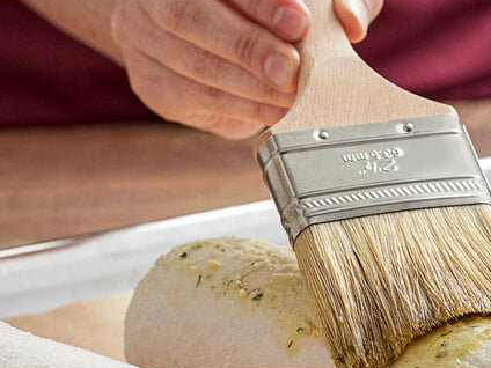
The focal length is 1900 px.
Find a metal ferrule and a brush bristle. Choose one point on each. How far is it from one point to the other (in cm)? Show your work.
Metal ferrule: pixel (372, 170), depth ≈ 56.8 cm
Brush bristle: pixel (412, 279), depth ≈ 54.6 cm
Gap in the image plane ≈ 3.3 cm
Depth gap = 56.8 − 54.6 = 2.2 cm
Distance = √(gap in the image plane² + depth gap²) = √(3.3² + 2.2²) = 4.0 cm
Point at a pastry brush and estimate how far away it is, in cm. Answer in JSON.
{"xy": [369, 163], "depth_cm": 57.0}
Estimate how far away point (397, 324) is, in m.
0.543
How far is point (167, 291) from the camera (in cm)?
61.7
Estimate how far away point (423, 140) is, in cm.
58.2
